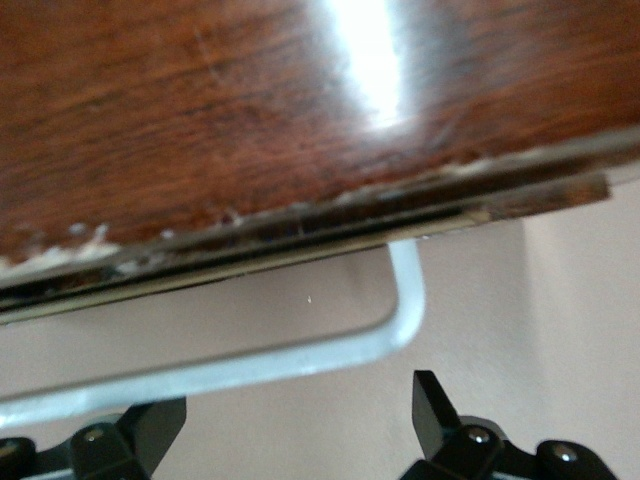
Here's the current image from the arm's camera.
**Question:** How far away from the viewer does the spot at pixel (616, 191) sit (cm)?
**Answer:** 24.6 centimetres.

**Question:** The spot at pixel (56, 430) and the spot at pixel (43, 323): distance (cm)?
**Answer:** 7.8 centimetres.

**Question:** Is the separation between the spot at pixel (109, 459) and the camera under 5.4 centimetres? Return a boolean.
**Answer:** False

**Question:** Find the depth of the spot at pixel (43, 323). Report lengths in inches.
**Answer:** 11.2 inches.

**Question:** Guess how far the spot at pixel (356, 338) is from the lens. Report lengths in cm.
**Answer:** 10.7 centimetres.

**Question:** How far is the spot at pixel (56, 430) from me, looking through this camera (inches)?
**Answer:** 11.0 inches.

